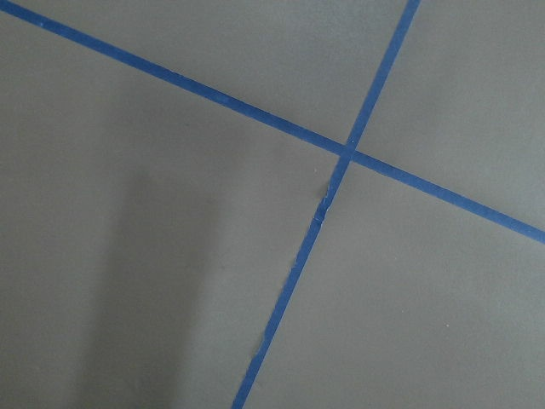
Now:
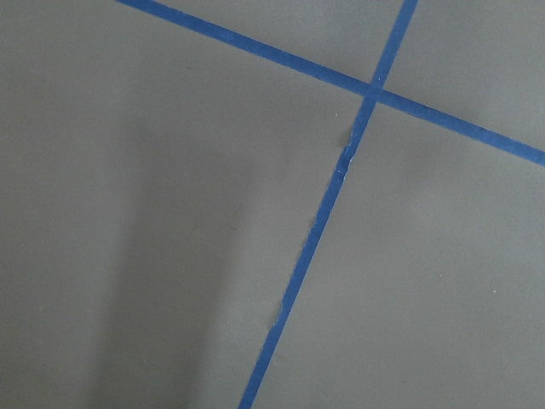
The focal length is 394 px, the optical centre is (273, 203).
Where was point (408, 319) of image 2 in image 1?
[374, 349]
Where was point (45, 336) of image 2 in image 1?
[42, 364]
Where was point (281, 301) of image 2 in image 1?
[263, 332]
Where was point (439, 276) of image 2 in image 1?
[401, 312]
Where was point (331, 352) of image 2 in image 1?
[306, 378]
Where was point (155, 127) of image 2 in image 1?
[155, 175]
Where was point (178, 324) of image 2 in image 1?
[168, 353]
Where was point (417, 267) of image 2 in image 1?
[382, 303]
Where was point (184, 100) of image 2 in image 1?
[182, 152]
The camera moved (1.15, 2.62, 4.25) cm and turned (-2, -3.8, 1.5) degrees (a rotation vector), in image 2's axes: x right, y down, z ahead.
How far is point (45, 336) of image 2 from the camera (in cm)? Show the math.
In image 1: (42, 364)
Lens distortion: small
Corrected for the turn = (42, 364) rotated by (2, 3.8, -1.5) degrees = (82, 348)
Parallax in x = 82 - 45 = 37 px
Pixels from centre = 82 - 273 = -191 px
Depth = (focal length * move right - pixels from centre * move ahead) / parallax = (394 * 1.15 - (-191) * 4.25) / 37 = (453.1 - (-811.75)) / 37 = 1264.85 / 37 = 34.2 cm
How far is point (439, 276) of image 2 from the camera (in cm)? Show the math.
In image 1: (401, 312)
Lens distortion: small
Corrected for the turn = (401, 312) rotated by (2, 3.8, -1.5) degrees = (432, 296)
Parallax in y = 296 - 276 = 20 px
Pixels from centre = 296 - 203 = 93 px
Depth = (focal length * move down - pixels from centre * move ahead) / parallax = (394 * 2.62 - 93 * 4.25) / 20 = (1032.28 - 395.25) / 20 = 637.03 / 20 = 31.9 cm
